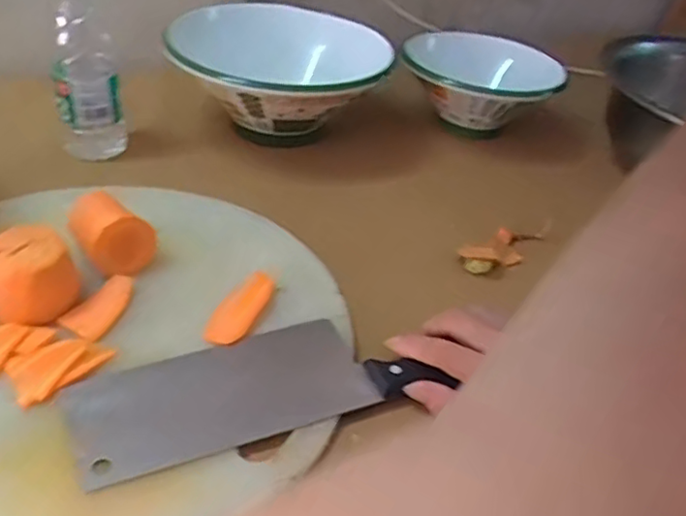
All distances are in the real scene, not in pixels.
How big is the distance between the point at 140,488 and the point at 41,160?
52.7 centimetres

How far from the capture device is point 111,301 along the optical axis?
1.472 ft

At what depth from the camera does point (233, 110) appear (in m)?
0.64

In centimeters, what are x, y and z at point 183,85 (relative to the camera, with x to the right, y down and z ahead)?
(-19.3, -20.8, 77.1)

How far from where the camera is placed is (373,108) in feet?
2.40

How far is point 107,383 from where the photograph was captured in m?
0.40

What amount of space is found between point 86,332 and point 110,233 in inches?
2.77

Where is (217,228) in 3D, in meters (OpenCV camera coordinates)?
(-0.105, -0.025, 0.533)

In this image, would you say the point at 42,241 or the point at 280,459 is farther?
the point at 42,241

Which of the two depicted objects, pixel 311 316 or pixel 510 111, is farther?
pixel 510 111

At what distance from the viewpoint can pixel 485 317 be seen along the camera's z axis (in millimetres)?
430

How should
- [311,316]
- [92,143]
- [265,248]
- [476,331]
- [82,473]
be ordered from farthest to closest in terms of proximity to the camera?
[92,143] > [265,248] > [311,316] > [476,331] > [82,473]

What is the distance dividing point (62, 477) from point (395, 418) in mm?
195

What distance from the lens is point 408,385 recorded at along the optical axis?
409mm

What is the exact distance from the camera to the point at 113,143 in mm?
630

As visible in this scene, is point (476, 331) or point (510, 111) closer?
point (476, 331)

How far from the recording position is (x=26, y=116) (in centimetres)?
71.8

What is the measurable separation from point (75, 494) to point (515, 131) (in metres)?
0.59

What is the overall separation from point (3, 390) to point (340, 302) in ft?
0.76

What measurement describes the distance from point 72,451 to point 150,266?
0.17 meters

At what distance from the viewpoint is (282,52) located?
0.73 metres

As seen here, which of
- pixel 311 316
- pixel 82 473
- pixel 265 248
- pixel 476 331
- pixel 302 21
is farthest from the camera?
pixel 302 21

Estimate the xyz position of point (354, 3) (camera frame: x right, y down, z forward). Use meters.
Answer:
(0.016, -0.359, 0.900)
